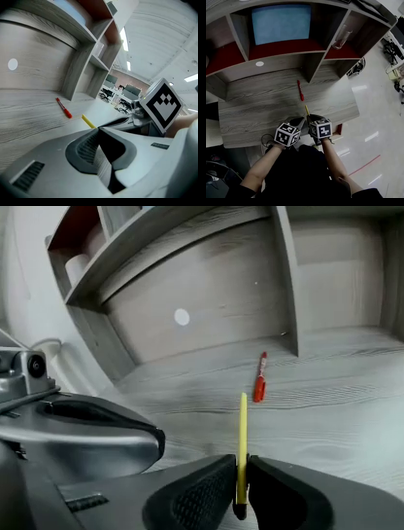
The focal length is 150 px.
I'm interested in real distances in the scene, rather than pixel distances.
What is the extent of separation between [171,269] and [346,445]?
19.53 inches

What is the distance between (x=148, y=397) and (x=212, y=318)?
10.27 inches

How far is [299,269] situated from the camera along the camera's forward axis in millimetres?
244

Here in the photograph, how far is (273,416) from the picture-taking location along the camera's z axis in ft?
0.513

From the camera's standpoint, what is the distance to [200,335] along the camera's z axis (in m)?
0.448

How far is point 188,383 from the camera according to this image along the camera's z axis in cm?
31.6

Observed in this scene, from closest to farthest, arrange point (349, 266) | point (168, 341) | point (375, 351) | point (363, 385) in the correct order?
point (363, 385) < point (375, 351) < point (349, 266) < point (168, 341)

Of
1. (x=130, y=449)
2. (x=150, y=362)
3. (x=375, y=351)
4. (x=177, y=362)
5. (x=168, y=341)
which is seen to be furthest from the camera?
(x=150, y=362)

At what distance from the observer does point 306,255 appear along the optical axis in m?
0.223

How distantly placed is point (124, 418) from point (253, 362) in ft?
0.805

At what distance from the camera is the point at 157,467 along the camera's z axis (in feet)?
0.558

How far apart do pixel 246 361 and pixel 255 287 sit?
0.598 ft

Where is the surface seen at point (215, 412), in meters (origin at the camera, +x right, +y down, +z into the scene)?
(0.017, 0.065, 0.208)

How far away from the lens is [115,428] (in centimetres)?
7.6

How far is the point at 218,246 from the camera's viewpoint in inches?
11.61

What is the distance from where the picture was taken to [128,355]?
61.3 centimetres

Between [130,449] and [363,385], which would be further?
[363,385]

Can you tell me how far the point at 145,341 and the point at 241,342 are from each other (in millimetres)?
357

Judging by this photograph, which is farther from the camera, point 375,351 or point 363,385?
point 375,351

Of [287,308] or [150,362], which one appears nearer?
[287,308]

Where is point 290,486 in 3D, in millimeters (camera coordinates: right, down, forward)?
(38, 56, 47)

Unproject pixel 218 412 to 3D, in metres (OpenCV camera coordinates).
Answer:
(0.023, 0.064, 0.204)

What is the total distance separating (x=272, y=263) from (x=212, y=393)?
0.308 m
